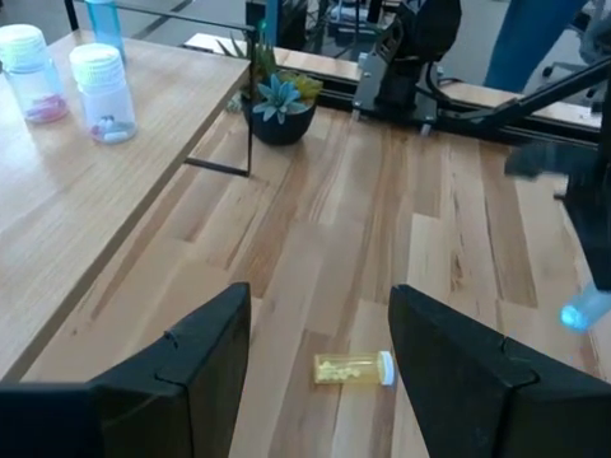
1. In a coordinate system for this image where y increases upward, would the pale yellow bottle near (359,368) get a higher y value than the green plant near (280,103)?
no
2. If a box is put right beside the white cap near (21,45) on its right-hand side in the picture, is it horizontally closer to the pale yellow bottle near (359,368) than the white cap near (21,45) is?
yes
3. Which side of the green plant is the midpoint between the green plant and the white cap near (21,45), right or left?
left
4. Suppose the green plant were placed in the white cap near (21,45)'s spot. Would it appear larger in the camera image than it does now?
yes
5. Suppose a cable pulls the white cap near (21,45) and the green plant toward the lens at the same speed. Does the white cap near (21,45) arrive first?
yes
